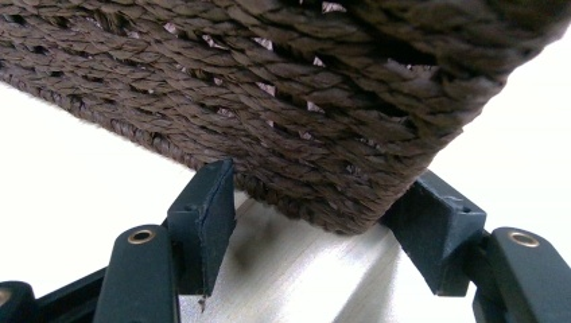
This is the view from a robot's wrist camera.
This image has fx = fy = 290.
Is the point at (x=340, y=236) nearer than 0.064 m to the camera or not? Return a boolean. False
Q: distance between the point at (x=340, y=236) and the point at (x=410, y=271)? 0.026 m.
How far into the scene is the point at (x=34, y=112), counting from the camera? 0.143 m.
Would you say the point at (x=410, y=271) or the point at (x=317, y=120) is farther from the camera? The point at (x=410, y=271).
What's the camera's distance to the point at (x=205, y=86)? 0.080 m.
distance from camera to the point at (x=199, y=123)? 0.090 m.
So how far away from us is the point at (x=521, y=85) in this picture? 0.153 m.
